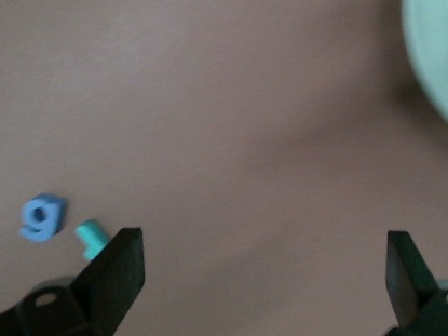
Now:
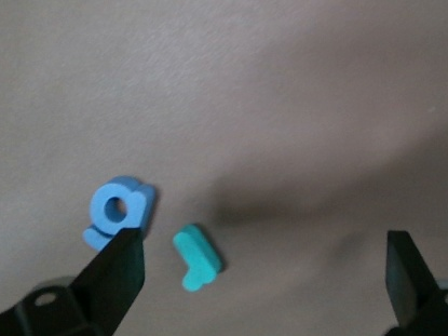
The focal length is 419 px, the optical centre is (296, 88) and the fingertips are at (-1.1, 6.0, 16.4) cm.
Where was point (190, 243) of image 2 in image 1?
[88, 231]
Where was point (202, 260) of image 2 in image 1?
[96, 241]
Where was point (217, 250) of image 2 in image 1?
[106, 234]
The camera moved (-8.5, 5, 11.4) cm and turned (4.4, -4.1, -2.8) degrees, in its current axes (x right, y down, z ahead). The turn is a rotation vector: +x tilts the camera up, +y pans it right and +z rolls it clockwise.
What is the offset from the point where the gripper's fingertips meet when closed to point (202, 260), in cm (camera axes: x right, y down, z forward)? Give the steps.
Same point in image 1: (96, 241)
Lens distortion: small
Corrected for the turn = (96, 241) rotated by (-4.4, 4.1, 2.8) degrees = (118, 264)
Shift in x = 118 - 202 = -84 px
Pixels from centre = 118 - 296 = -178 px
Depth = (focal length * move right - pixels from centre * move ahead) / shift = (419 * (-8.5) - (-178) * 11.4) / (-84) = (-3561.5 - (-2029.2)) / (-84) = -1532.3 / (-84) = 18.2 cm
Right of the camera = (x - centre x) * depth / focal length = (202 - 296) * 18.2 / 419 = -4.1 cm
Down from the camera = (y - centre y) * depth / focal length = (260 - 88) * 18.2 / 419 = 7.5 cm
From the fingertips = (right, down, depth) - fingertips = (-4.1, 7.5, 18.2) - (-1.1, 6.0, 16.4) = (-3.0, 1.5, 1.8) cm
Between the fingers? no
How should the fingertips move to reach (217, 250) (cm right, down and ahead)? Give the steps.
Same point in image 1: (106, 234)
Lens distortion: small
Corrected for the turn = (106, 234) rotated by (-4.4, 4.1, 2.8) degrees = (129, 257)
Shift in x = 129 - 217 = -88 px
Pixels from centre = 129 - 296 = -167 px
Depth = (focal length * move right - pixels from centre * move ahead) / shift = (419 * (-8.5) - (-167) * 11.4) / (-88) = (-3561.5 - (-1903.8)) / (-88) = -1657.7 / (-88) = 18.8 cm
Right of the camera = (x - centre x) * depth / focal length = (217 - 296) * 18.8 / 419 = -3.5 cm
Down from the camera = (y - centre y) * depth / focal length = (250 - 88) * 18.8 / 419 = 7.3 cm
From the fingertips = (right, down, depth) - fingertips = (-3.5, 7.3, 18.8) - (-1.1, 6.0, 16.4) = (-2.4, 1.3, 2.4) cm
Between the fingers? no
